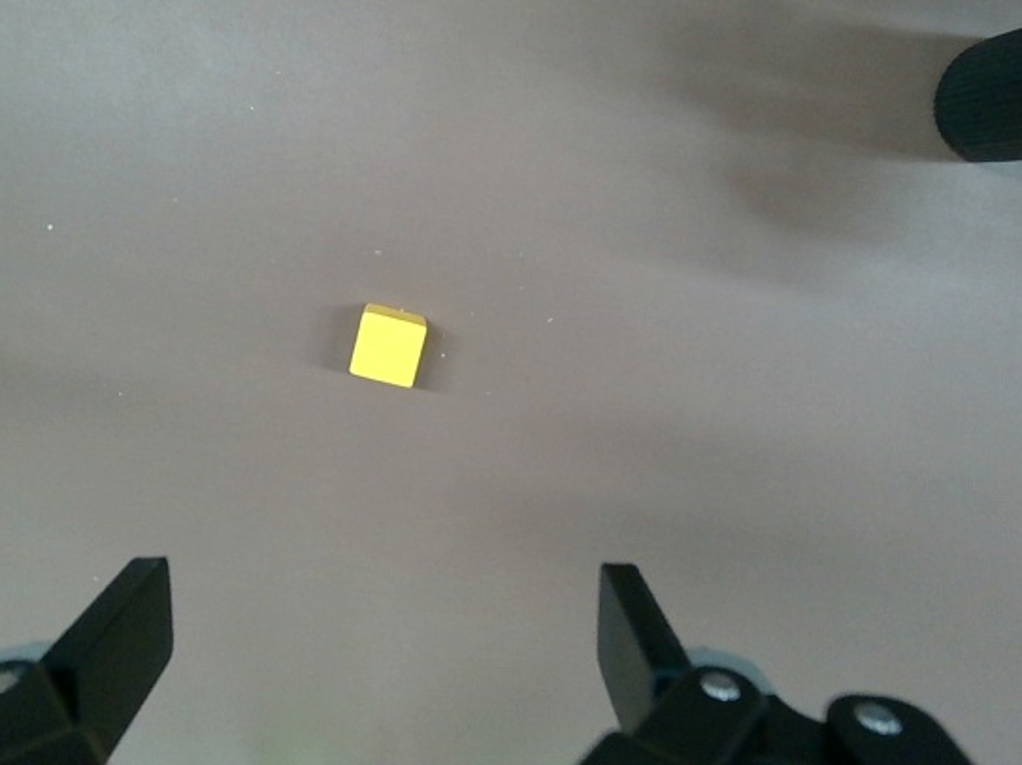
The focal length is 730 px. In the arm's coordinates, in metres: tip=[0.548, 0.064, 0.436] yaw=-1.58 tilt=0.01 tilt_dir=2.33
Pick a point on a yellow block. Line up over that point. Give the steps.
Yellow block: pixel (391, 336)
Going straight down, the gripper lands at: (426, 328)
Offset right in the picture: about -0.026 m
Offset up in the picture: about -0.005 m
Picture right, in the arm's axes = (cos(yaw), sin(yaw)) = (cos(-1.58), sin(-1.58)) = (-0.009, -1.000)
Picture up, in the arm's axes = (-sin(yaw), cos(yaw)) = (1.000, -0.009)
Move = offset right * picture right + offset up * picture up = -0.026 * (-0.009, -1.000) + (-0.005) * (1.000, -0.009) = (-0.005, 0.026) m
New position = tip + move = (0.548, 0.064) + (-0.005, 0.026) = (0.543, 0.090) m
Distance to move = sqrt((-0.005)^2 + 0.026^2) = 0.026 m
Already lined up (within 0.02 m)? 0.026 >= 0.02, so no
